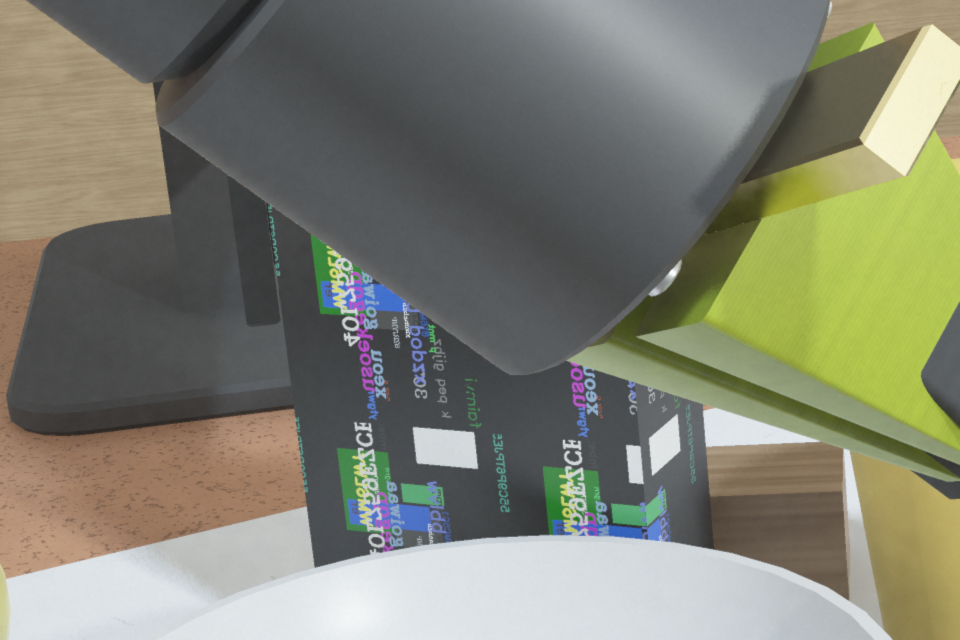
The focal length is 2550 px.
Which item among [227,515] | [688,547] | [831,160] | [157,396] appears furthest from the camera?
[157,396]

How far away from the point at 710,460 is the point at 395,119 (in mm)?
372

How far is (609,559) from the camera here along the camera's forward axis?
1.737ft

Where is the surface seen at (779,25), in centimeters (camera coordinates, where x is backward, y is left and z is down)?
(-25.5, -3.0, -2.9)

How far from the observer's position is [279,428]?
0.752m

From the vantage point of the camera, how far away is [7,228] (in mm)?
2926

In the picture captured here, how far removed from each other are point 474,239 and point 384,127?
1.5 cm

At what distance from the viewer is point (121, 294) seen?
86.9 centimetres

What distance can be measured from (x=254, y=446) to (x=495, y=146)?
1.635ft

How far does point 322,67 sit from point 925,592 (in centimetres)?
28.8

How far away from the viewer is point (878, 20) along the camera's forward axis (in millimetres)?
2829

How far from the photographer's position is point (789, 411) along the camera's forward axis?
286mm

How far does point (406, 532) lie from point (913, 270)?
302mm

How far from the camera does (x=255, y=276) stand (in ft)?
1.953

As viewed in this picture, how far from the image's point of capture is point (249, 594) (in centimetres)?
52.2

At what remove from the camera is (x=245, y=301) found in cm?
59.7

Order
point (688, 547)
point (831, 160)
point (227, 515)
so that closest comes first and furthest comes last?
1. point (831, 160)
2. point (688, 547)
3. point (227, 515)

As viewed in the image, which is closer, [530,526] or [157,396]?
[530,526]

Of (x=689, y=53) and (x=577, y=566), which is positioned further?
(x=577, y=566)

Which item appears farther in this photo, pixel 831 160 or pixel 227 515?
pixel 227 515

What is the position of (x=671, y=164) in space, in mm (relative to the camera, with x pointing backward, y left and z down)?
(-250, -19, -15)

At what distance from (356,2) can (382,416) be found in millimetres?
319

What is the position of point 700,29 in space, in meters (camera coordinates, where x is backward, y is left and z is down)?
(-0.251, -0.022, -0.029)
